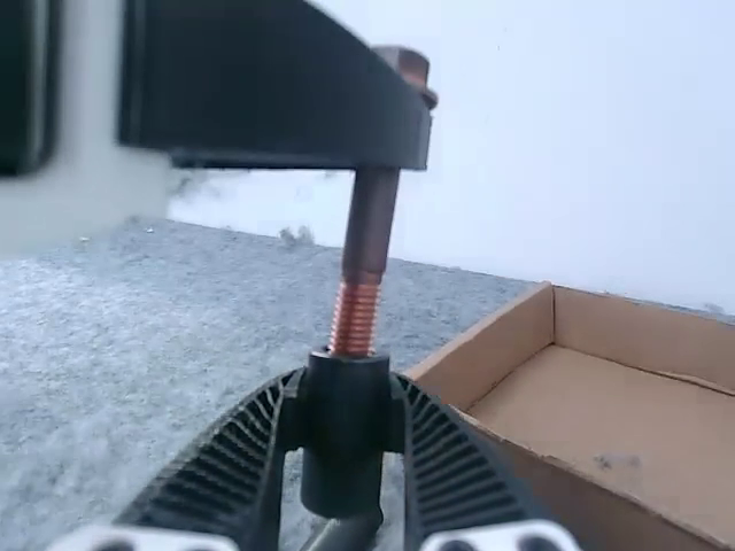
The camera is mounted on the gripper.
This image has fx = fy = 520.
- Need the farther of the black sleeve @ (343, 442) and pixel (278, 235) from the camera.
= pixel (278, 235)
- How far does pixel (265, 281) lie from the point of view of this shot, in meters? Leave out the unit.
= 0.474
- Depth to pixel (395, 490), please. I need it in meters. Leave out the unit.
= 0.222
